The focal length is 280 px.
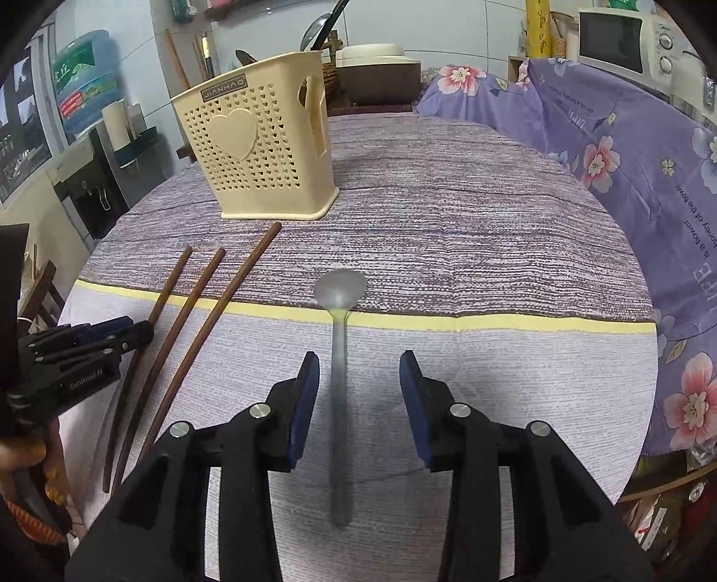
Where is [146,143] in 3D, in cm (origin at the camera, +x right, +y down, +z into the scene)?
(-72.8, -49.9, 63.2)

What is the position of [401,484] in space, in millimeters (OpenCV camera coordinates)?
(20, 92, 104)

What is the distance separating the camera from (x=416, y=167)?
1.013 ft

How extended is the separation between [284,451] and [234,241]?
0.230 meters

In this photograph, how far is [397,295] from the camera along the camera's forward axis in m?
0.183

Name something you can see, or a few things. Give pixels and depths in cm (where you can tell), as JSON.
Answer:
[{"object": "metal spoon", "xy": [339, 358], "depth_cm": 15.7}, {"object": "purple floral cloth", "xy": [628, 157]}]

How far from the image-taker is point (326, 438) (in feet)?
0.410

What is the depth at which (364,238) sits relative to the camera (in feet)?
0.747

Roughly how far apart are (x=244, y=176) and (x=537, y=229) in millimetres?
278

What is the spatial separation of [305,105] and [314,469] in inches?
9.80

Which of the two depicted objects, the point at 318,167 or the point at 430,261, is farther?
the point at 318,167

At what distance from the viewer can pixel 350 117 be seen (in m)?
0.533

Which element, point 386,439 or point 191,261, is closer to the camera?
point 386,439

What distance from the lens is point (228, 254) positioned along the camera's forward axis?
237 millimetres

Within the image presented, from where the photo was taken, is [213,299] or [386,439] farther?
[213,299]

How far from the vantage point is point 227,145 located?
0.679 ft

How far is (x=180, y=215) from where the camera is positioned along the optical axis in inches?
12.41
